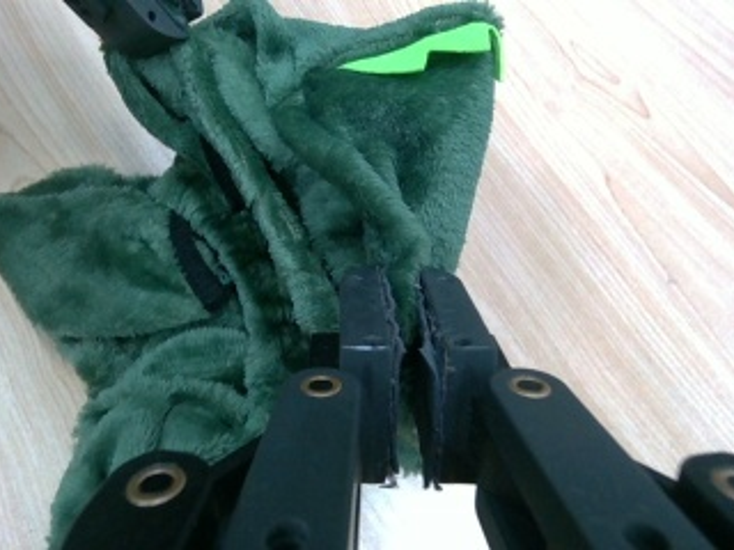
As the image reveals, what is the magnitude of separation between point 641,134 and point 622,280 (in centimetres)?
9.0

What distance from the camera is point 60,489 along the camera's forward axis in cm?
11.7

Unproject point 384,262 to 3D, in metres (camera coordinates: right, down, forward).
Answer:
(0.004, -0.003, 0.113)

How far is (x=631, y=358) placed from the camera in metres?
0.209

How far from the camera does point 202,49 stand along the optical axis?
0.143 m

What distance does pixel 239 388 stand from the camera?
159mm

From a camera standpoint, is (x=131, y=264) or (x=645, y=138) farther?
(x=645, y=138)

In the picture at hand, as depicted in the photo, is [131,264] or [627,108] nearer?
[131,264]

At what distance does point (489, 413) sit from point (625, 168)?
225 mm

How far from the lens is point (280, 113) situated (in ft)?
0.444

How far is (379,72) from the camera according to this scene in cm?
13.3

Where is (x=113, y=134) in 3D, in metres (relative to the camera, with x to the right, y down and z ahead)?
(-0.112, -0.062, 0.216)

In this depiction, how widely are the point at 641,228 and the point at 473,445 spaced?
201 millimetres

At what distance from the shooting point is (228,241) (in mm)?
165

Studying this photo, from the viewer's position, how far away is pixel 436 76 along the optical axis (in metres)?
0.135

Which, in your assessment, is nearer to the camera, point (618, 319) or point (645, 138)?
point (618, 319)

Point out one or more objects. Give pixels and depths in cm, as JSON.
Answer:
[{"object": "fleece", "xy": [271, 230], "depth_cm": 12.6}, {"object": "green tag", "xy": [420, 51], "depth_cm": 12.9}]

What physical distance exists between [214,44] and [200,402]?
0.349ft
